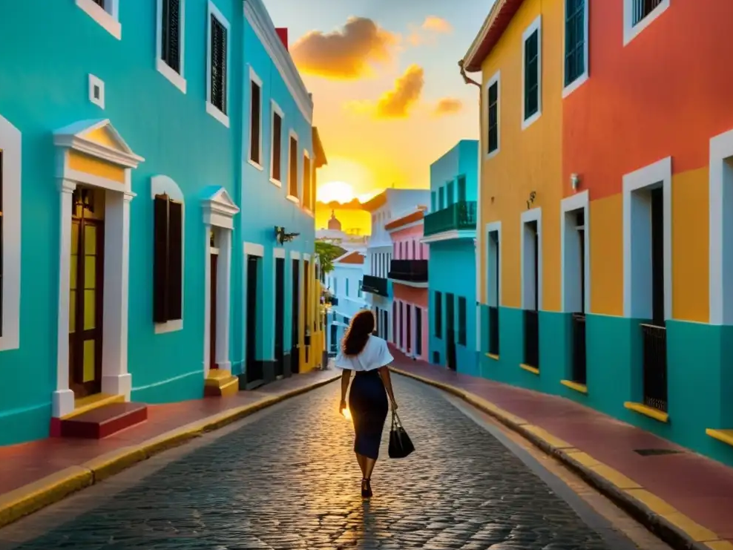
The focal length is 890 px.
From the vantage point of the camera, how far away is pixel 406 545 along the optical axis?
555 centimetres

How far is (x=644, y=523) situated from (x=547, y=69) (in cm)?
1012

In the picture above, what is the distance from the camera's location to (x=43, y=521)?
614cm

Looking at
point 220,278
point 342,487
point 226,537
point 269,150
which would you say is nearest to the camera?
point 226,537

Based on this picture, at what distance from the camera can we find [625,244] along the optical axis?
1081 cm

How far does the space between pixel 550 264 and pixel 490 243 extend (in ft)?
17.8

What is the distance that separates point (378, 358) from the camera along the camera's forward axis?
7.46 metres

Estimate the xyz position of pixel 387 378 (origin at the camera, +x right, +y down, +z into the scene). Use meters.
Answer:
(0.18, 0.86, 7.48)

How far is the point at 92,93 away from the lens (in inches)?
388

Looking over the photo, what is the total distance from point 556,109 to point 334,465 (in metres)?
7.94

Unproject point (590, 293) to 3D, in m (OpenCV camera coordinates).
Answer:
(3.13, 0.26, 12.50)

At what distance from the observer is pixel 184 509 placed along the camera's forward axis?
21.5 feet

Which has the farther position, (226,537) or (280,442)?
(280,442)

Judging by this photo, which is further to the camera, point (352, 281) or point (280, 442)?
point (352, 281)

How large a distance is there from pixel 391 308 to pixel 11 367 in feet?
135

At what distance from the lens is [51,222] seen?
8918 mm

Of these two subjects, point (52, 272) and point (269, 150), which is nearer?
point (52, 272)

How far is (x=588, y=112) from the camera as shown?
40.9ft

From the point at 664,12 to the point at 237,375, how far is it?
1014 centimetres

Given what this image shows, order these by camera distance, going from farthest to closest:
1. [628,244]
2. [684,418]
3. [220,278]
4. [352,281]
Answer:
[352,281] > [220,278] > [628,244] > [684,418]

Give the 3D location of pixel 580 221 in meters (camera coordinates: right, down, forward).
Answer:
(3.24, -0.81, 13.56)

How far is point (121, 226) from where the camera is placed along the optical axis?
10.7 m

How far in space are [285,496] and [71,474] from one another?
1.72 metres
